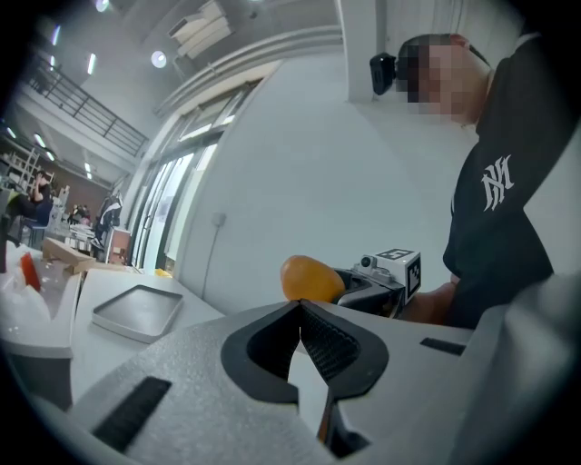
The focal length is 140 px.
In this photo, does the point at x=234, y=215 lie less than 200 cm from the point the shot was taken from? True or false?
true

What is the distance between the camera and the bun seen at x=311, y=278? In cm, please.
14.6 cm.

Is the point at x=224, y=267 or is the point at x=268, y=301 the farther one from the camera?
The point at x=224, y=267, it's more distant.

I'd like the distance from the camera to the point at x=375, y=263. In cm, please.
Roughly 21.1 cm from the viewpoint.

